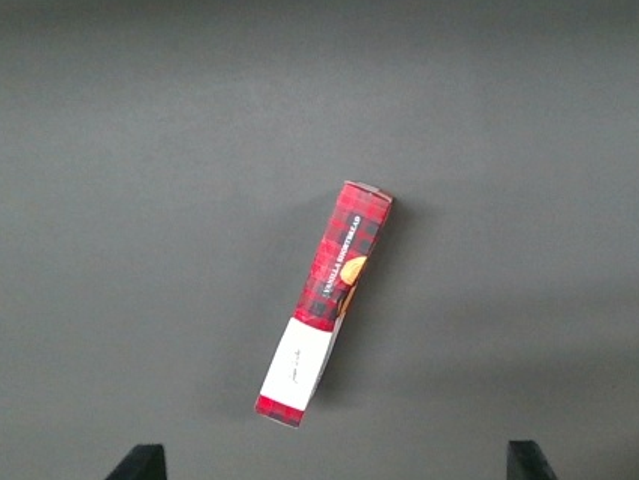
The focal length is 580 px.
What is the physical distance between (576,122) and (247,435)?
1.426 ft

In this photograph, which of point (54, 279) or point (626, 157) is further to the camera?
point (54, 279)

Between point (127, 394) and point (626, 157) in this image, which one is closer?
point (626, 157)

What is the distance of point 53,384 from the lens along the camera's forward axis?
603mm

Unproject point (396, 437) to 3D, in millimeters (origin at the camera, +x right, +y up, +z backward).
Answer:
(76, -194, -564)

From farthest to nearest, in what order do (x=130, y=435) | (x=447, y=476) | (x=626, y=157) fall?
(x=130, y=435) → (x=447, y=476) → (x=626, y=157)

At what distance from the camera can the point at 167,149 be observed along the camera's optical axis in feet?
1.858

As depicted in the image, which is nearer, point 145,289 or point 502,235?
point 502,235

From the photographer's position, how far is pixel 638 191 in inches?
20.19

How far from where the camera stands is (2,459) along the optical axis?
618 mm

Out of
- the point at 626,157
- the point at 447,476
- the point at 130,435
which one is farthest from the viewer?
the point at 130,435

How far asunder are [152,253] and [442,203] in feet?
0.922

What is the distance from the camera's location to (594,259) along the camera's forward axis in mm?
523

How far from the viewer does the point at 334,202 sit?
546 mm

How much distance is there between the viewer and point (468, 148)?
1.738ft

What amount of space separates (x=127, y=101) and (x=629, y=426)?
1.874 feet

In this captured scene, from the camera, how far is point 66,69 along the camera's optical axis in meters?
0.572

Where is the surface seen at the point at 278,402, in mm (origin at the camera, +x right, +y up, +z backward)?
(-34, -138, -496)

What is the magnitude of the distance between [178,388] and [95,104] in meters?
0.283

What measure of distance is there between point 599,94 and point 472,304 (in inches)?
8.82

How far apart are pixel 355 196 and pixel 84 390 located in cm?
34.5

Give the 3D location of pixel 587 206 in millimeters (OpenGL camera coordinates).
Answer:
(248, 31, -519)

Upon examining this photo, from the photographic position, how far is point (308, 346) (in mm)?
487
